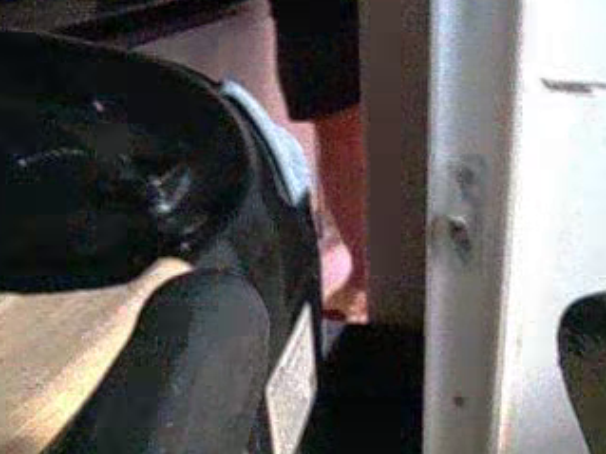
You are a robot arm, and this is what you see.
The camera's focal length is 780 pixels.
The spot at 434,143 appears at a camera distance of 38.2 cm.
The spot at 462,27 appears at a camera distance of 34.8 cm.
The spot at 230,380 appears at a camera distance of 8.9 cm.
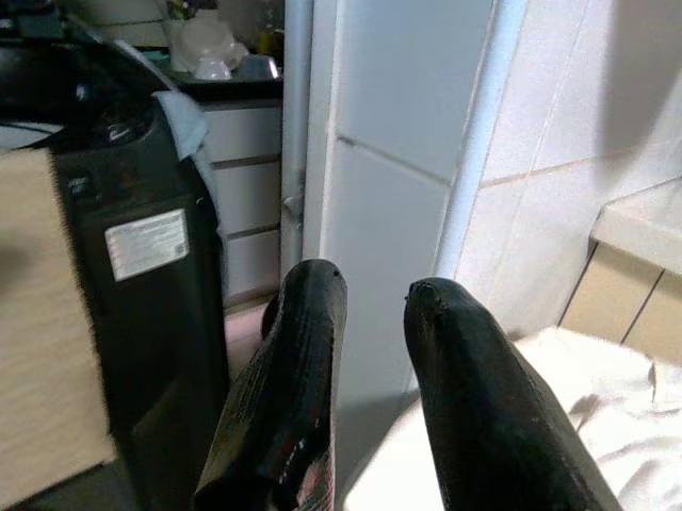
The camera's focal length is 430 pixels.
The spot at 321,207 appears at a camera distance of 38.4 cm.
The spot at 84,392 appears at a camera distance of 36.2 cm.
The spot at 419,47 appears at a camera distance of 26.7 cm.
